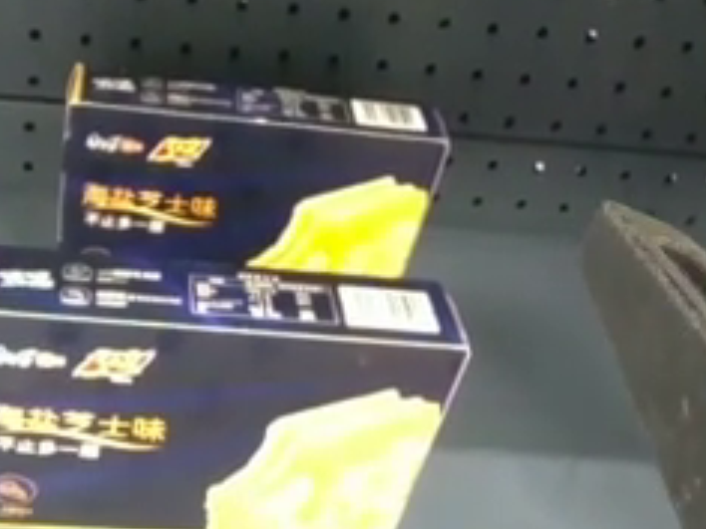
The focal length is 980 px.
> What's the z-distance of the spot at pixel (501, 357) from the camera?
Approximately 485 mm
> Please tell me the depth of the spot at pixel (136, 396) as seen from the camera.
Approximately 308 mm
> Is the spot at pixel (306, 524) nearer to the point the photo was taken from than the spot at pixel (656, 330)? Write 1 for yes and 0 for no.
0
> hey which is further back, the spot at pixel (369, 488) or the spot at pixel (264, 135)
The spot at pixel (264, 135)
> From this vantage point, how far off is the spot at pixel (100, 228)?
Approximately 415 mm
